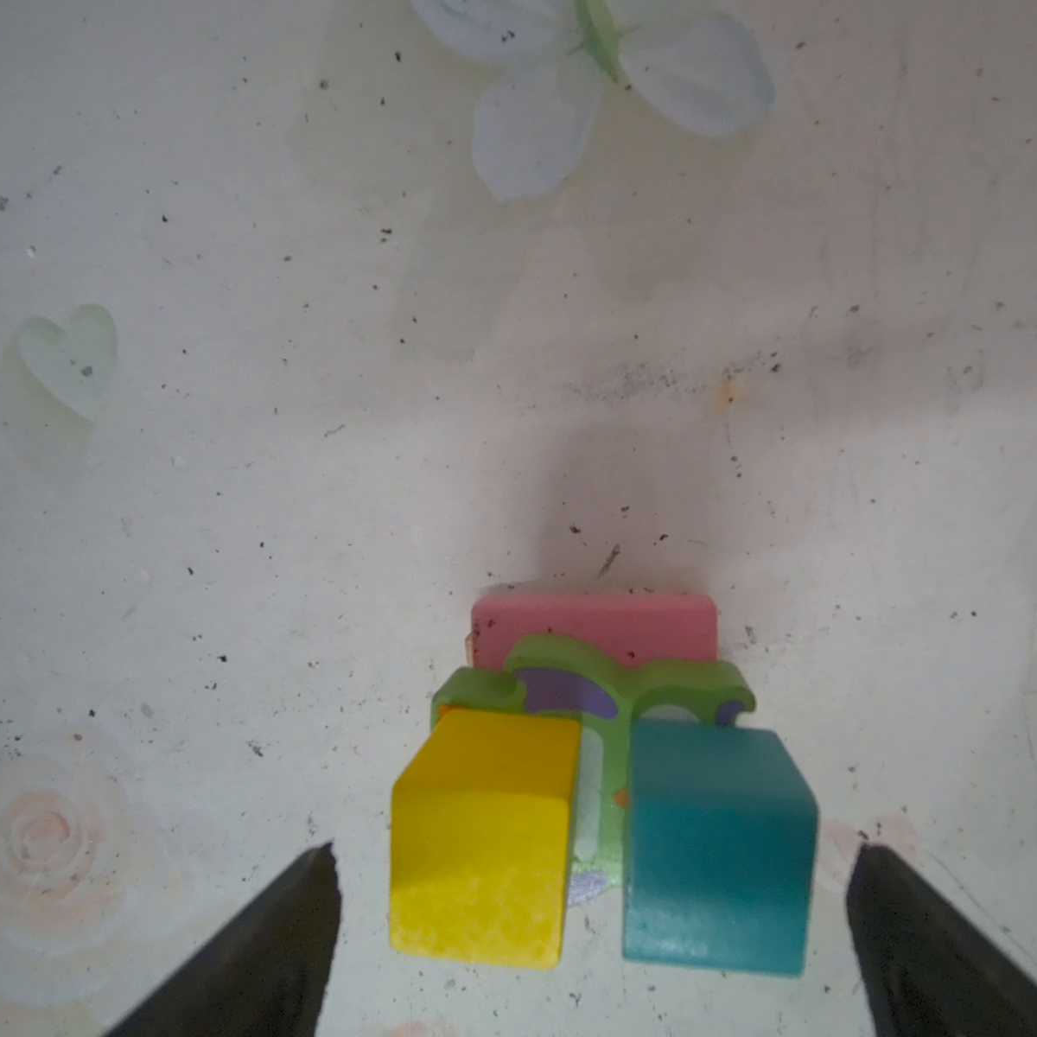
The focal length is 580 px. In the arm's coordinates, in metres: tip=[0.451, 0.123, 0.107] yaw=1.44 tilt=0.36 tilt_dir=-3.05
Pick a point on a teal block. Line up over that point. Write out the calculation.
Teal block: at (720, 854)
Spot straight below the gripper: (600, 780)
Offset right in the image: about 0.022 m
Offset up in the image: about 0.003 m
Image right, in the arm's axes = (cos(yaw), sin(yaw)) = (cos(1.44), sin(1.44)) = (0.130, 0.991)
Image up, in the arm's axes = (-sin(yaw), cos(yaw)) = (-0.991, 0.130)
Move = offset right * image right + offset up * image up = 0.022 * (0.130, 0.991) + 0.003 * (-0.991, 0.130) = (0.000, 0.022) m
Goal = tip + move = (0.451, 0.123) + (0.000, 0.022) = (0.451, 0.145) m
Length of the move = sqrt(0.000^2 + 0.022^2) = 0.022 m
Lined up to begin with (within 0.02 m)? 0.022 >= 0.02, so no
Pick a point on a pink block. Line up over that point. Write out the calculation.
Pink block: at (594, 625)
Spot straight below the gripper: (600, 780)
Offset right in the image: about -0.003 m
Offset up in the image: about 0.027 m
Image right, in the arm's axes = (cos(yaw), sin(yaw)) = (cos(1.44), sin(1.44)) = (0.130, 0.991)
Image up, in the arm's axes = (-sin(yaw), cos(yaw)) = (-0.991, 0.130)
Move = offset right * image right + offset up * image up = -0.003 * (0.130, 0.991) + 0.027 * (-0.991, 0.130) = (-0.027, 0.001) m
Goal = tip + move = (0.451, 0.123) + (-0.027, 0.001) = (0.424, 0.124) m
Length of the move = sqrt((-0.027)^2 + 0.001^2) = 0.027 m
Lined up to begin with (within 0.02 m)? 0.027 >= 0.02, so no
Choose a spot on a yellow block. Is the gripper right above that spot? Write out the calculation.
Yellow block: at (482, 854)
Spot straight below the gripper: (600, 780)
Offset right in the image: about -0.018 m
Offset up in the image: about 0.003 m
Image right, in the arm's axes = (cos(yaw), sin(yaw)) = (cos(1.44), sin(1.44)) = (0.130, 0.991)
Image up, in the arm's axes = (-sin(yaw), cos(yaw)) = (-0.991, 0.130)
Move = offset right * image right + offset up * image up = -0.018 * (0.130, 0.991) + 0.003 * (-0.991, 0.130) = (-0.005, -0.017) m
Goal = tip + move = (0.451, 0.123) + (-0.005, -0.017) = (0.446, 0.106) m
Length of the move = sqrt((-0.005)^2 + (-0.017)^2) = 0.018 m
Lined up (within 0.02 m)? 0.018 < 0.02, so yes
